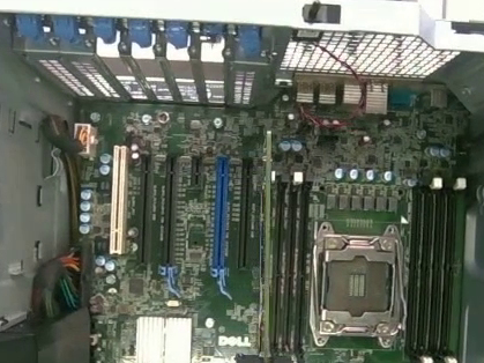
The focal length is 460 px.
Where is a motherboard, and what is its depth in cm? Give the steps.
Pixel: (251, 230)
Edges: (91, 261), (460, 258)
Apparent size = √((460 − 91)² + (261 − 258)²) = 369 px
True size ≈ 30.6 cm
Depth = focal length × true size / apparent size = 460 × 30.6 / 369 = 38.1 cm
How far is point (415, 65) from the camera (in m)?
0.32
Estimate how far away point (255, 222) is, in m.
0.38
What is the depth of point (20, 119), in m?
0.28
